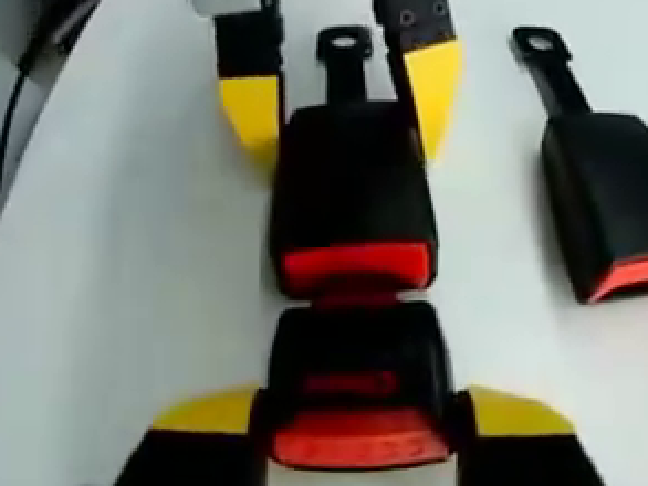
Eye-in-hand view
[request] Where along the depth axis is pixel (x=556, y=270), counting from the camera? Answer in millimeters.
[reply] about 151 millimeters
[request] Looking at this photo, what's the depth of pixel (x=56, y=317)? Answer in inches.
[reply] about 6.5 inches
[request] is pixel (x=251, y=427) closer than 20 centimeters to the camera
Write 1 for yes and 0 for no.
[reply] 1
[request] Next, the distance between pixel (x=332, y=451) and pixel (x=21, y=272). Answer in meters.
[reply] about 0.157 meters
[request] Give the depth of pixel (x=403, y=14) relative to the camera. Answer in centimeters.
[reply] about 14.3 centimeters
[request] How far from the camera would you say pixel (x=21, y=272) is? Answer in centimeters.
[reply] about 17.8 centimeters
